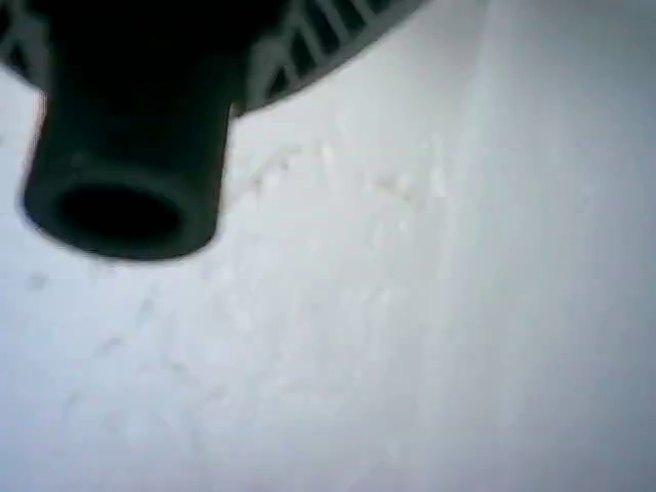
depth reading for the spot at (382, 108)	21.4 centimeters.
the spot at (350, 133) depth estimate	21.6 centimeters.
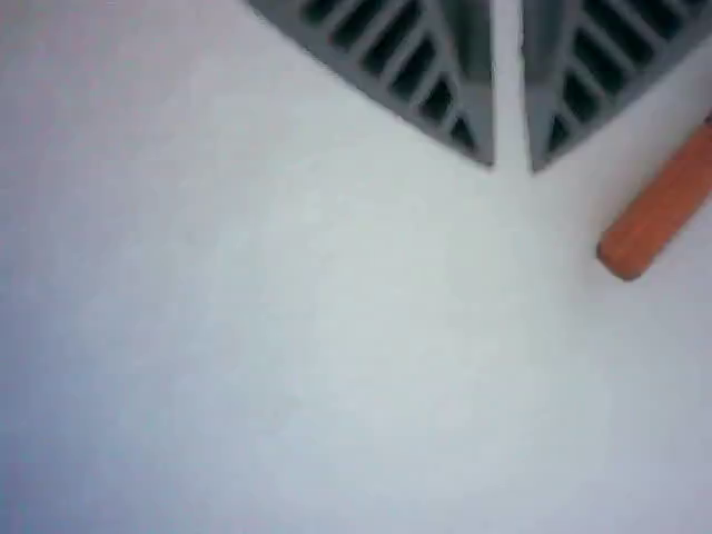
depth reading for the bolt near (656, 217)	15.4 centimeters.
the spot at (550, 437) depth estimate	15.3 centimeters.
